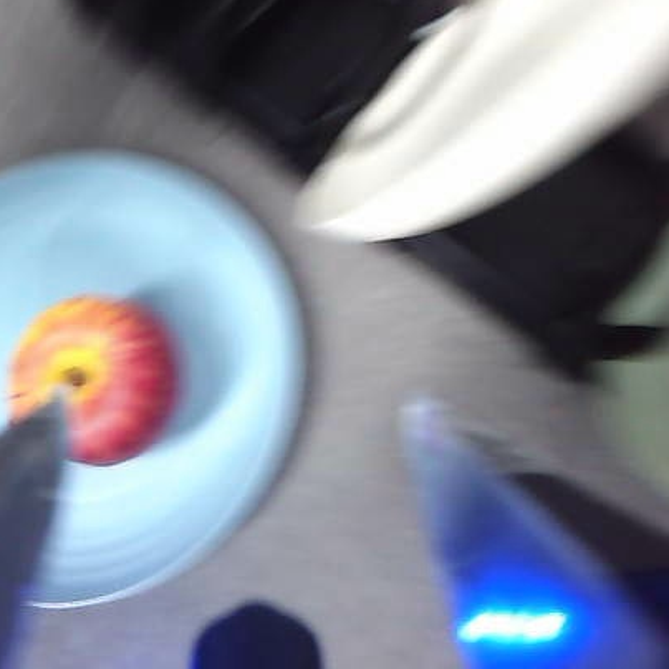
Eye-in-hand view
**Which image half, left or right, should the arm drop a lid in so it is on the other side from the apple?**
right

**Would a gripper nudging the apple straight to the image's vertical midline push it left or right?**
right

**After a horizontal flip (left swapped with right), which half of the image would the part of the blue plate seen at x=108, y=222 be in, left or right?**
right

